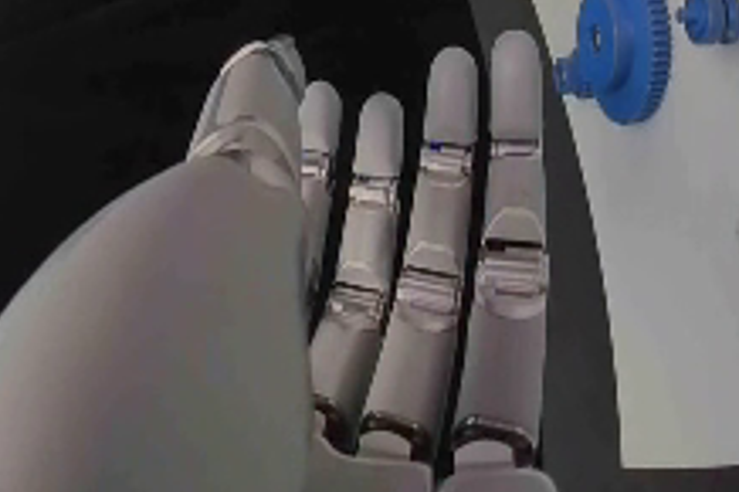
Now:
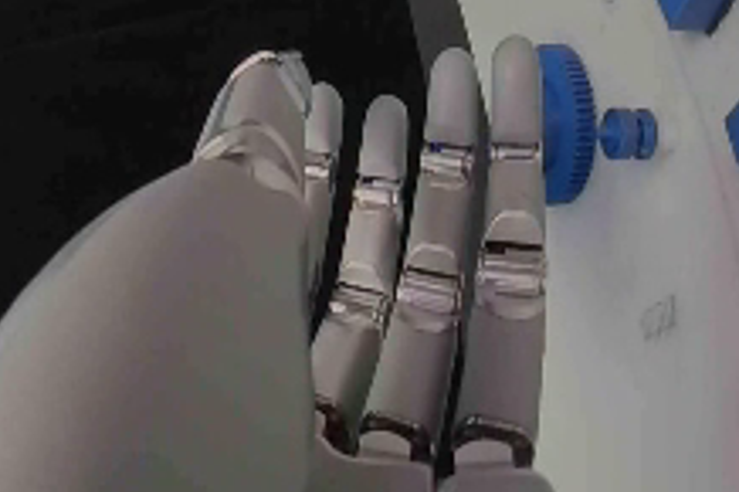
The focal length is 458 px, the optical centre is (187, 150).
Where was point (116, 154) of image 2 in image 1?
[160, 128]
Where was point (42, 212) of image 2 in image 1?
[88, 193]
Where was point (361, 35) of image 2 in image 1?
out of view
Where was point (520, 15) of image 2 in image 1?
out of view
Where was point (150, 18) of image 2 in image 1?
out of view
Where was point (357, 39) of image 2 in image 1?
out of view
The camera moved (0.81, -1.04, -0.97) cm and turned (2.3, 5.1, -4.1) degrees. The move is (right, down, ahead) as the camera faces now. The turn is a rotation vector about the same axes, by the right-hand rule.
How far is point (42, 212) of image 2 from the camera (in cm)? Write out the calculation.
Match in image 1: (88, 193)
Lens distortion: too large to triangulate
Depth by eye ≈ 79.0 cm
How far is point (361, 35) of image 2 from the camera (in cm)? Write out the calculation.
Match in image 1: out of view, so can't triangulate
Depth by eye ≈ 70.7 cm
